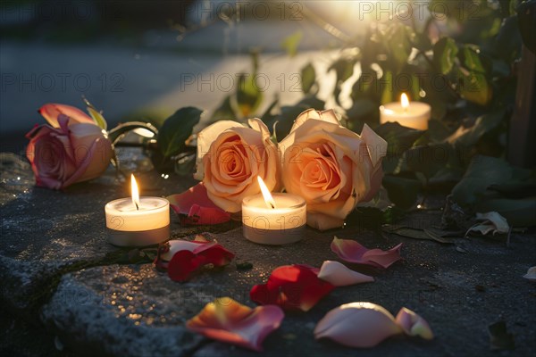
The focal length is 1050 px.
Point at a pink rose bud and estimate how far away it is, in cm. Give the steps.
Location: (67, 148)
Endpoints: (26, 149), (112, 147)
Apparent size = √((112 - 26)² + (149 - 147)²) = 86 px
Actual size ≈ 6.2 cm
Distance from the camera = focal length · actual size / apparent size = 1050 · 6.2 / 86 = 75.7 cm
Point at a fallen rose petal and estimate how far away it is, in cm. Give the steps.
Location: (237, 322)
Endpoints: (187, 321), (280, 324)
Apparent size = √((280 - 187)² + (324 - 321)²) = 93 px
Actual size ≈ 4.8 cm
Distance from the camera = focal length · actual size / apparent size = 1050 · 4.8 / 93 = 54.2 cm
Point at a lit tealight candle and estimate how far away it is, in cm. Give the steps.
Location: (138, 220)
Endpoints: (106, 221), (169, 218)
Apparent size = √((169 - 106)² + (221 - 218)²) = 63 px
Actual size ≈ 3.8 cm
Distance from the camera = focal length · actual size / apparent size = 1050 · 3.8 / 63 = 63.3 cm
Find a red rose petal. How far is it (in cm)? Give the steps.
Location: (292, 288)
Endpoints: (249, 293), (334, 286)
Apparent size = √((334 - 249)² + (293 - 286)²) = 85 px
Actual size ≈ 4.6 cm
Distance from the camera = focal length · actual size / apparent size = 1050 · 4.6 / 85 = 56.8 cm
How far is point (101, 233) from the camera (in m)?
0.672
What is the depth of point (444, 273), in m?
0.616
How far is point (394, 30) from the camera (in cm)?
84.6
